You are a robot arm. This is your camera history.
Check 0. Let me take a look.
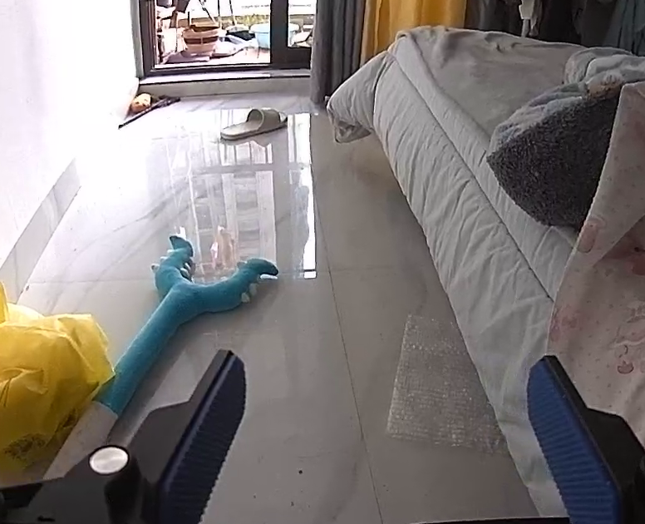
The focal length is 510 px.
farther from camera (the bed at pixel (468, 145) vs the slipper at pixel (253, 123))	The slipper
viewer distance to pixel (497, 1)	169 centimeters
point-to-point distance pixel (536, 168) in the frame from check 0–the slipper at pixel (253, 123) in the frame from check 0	143 centimeters
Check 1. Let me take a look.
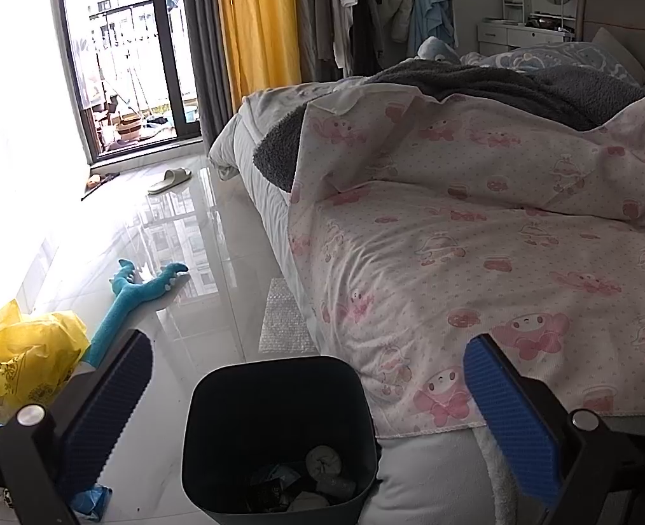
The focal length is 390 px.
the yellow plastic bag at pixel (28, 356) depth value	69 centimeters
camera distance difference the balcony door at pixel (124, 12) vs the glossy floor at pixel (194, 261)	88 centimeters
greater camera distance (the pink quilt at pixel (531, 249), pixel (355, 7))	Pixel (355, 7)
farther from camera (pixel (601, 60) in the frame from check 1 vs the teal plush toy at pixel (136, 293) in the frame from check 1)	Pixel (601, 60) in the frame from check 1
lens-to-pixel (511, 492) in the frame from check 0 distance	65 centimeters
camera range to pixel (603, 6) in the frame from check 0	174 centimeters
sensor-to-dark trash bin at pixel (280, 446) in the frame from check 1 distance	62 centimeters
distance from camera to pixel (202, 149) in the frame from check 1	216 centimeters
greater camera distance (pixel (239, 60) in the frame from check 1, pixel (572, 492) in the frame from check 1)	Pixel (239, 60) in the frame from check 1
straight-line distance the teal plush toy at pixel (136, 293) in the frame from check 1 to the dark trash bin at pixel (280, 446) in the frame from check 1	67 centimeters
